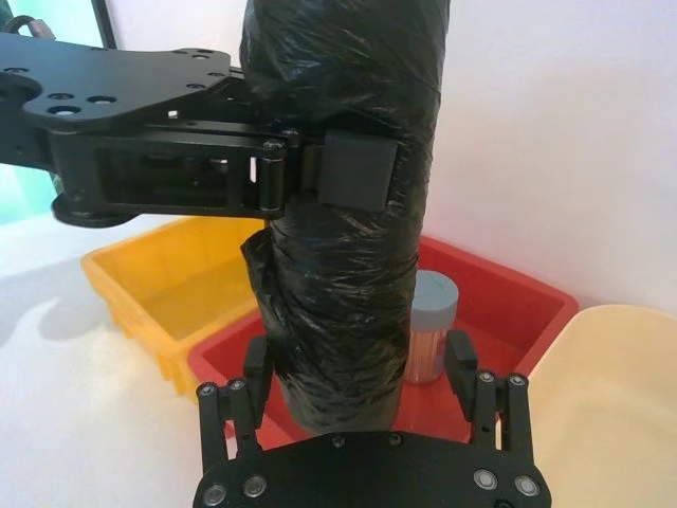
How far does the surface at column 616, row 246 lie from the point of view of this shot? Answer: It's about 29.0 centimetres away.
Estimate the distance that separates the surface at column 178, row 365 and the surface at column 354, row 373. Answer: 20.1 centimetres
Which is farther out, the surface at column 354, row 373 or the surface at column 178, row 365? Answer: It would be the surface at column 178, row 365.
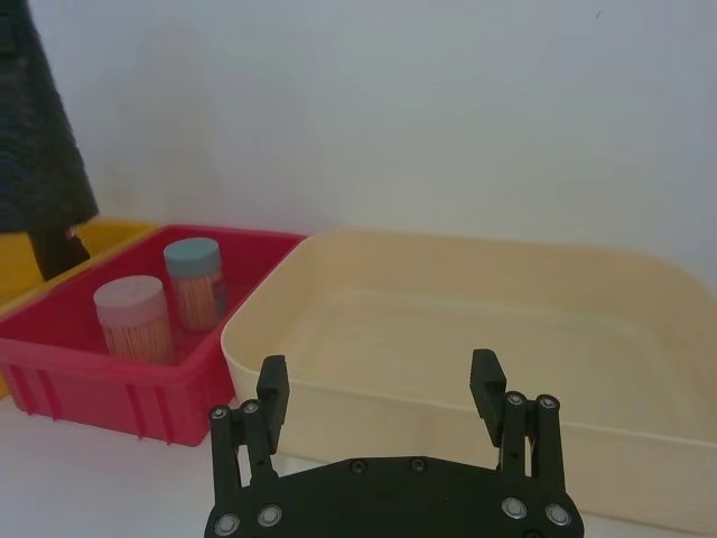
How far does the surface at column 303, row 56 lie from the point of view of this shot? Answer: It's about 39.4 centimetres away.
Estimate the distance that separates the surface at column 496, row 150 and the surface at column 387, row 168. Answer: 10.0 centimetres
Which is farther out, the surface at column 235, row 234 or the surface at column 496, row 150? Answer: It would be the surface at column 235, row 234.
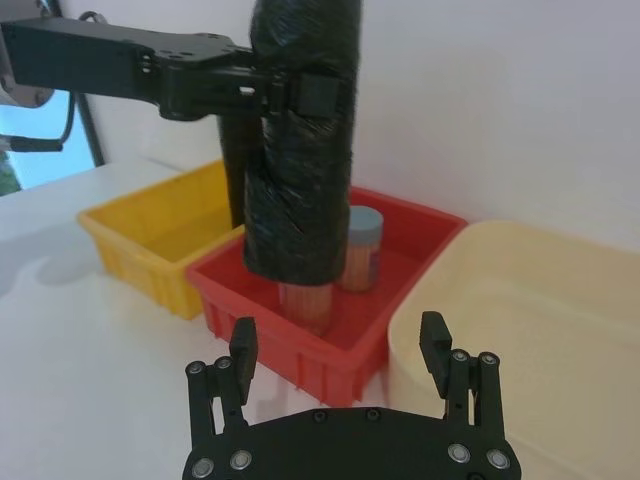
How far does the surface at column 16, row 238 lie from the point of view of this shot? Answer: It's about 50.8 centimetres away.
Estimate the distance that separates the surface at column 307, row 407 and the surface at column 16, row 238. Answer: 45.9 centimetres
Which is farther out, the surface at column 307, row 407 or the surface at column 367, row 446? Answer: It would be the surface at column 307, row 407.
